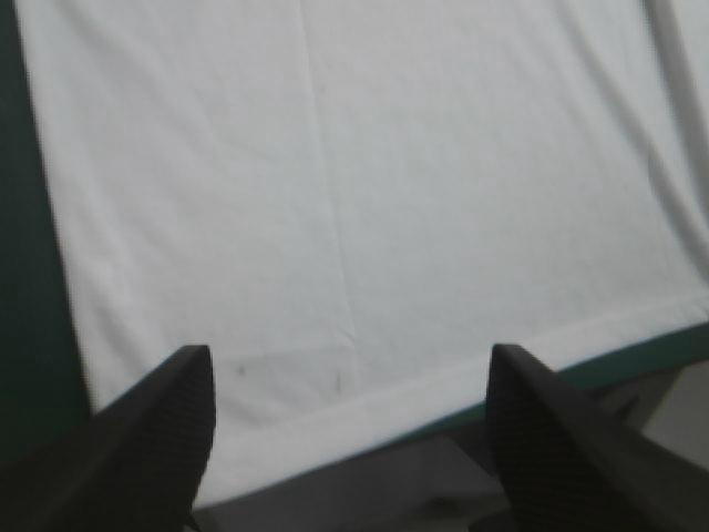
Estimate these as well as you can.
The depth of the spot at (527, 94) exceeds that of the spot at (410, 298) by 0.049m.
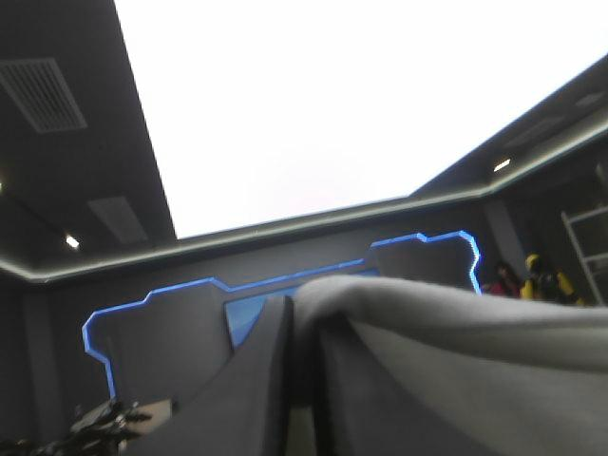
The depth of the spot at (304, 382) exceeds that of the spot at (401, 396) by 0.036m.
